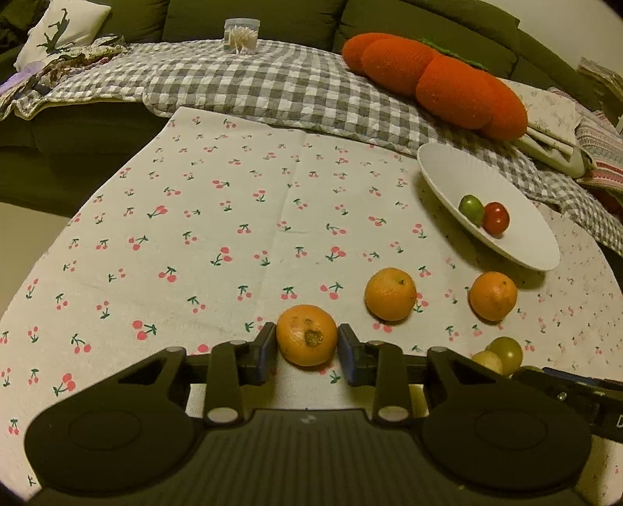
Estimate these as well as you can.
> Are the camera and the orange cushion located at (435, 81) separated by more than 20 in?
no
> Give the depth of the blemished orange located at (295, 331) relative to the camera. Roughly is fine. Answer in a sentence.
Judging by eye, the blemished orange located at (295, 331) is 6 in from the camera.
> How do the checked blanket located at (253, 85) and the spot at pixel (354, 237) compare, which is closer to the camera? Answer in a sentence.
Looking at the checked blanket located at (253, 85) and the spot at pixel (354, 237), what sits nearer the lens is the spot at pixel (354, 237).
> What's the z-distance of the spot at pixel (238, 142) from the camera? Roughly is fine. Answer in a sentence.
The spot at pixel (238, 142) is at a depth of 12 in.
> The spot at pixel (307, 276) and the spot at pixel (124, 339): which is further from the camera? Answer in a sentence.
Of the spot at pixel (307, 276) and the spot at pixel (124, 339), the one farther from the camera is the spot at pixel (307, 276).
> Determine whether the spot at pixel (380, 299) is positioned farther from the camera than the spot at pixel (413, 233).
no
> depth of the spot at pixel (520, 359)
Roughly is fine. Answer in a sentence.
In this image, the depth of the spot at pixel (520, 359) is roughly 6 in.
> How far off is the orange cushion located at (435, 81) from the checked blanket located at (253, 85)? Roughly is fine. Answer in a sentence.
The real-world distance between the checked blanket located at (253, 85) and the orange cushion located at (435, 81) is approximately 10 in.
